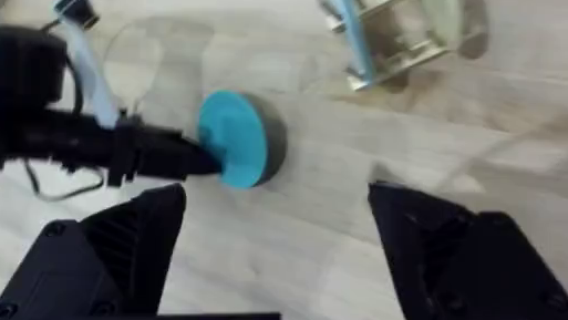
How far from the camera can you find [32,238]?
2.179 feet

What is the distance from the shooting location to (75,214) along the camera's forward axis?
0.616m

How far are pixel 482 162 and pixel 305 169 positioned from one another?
17.5 centimetres

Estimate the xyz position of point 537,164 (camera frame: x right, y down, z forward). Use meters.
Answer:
(0.218, 0.004, 0.353)

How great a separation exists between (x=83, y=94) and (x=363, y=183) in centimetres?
29.3

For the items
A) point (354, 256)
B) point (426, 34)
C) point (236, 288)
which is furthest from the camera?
point (236, 288)

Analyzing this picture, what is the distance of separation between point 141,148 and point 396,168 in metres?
0.256

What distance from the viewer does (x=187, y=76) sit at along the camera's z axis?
0.519 metres

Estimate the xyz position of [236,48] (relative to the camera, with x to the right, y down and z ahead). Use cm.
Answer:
(-5.8, -13.5, 48.8)

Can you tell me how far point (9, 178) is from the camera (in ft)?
2.269

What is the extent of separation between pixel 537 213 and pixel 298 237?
229 mm

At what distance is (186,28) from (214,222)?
0.251 metres

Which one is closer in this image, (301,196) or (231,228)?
(301,196)

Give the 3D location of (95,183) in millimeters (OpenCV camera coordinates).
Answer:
(-278, 34, 592)

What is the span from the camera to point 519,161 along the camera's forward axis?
1.177 feet

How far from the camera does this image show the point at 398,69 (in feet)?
1.276

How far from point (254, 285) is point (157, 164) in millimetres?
183

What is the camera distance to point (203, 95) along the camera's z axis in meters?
0.509

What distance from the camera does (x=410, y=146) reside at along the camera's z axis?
399mm

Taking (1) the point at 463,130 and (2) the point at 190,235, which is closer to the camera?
(1) the point at 463,130

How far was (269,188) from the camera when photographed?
0.468 meters

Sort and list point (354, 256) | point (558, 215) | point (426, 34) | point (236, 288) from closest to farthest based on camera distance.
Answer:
point (558, 215)
point (426, 34)
point (354, 256)
point (236, 288)
